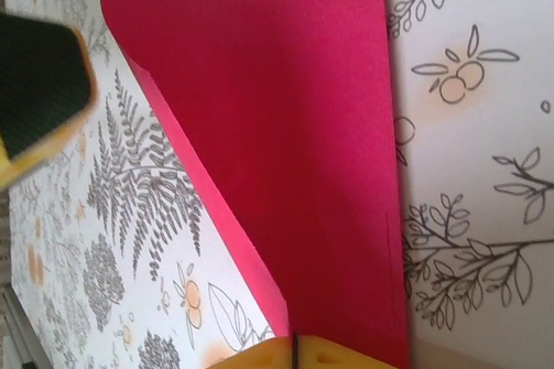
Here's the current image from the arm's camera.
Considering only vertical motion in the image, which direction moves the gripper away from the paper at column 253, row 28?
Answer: down
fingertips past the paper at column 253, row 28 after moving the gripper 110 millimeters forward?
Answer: yes
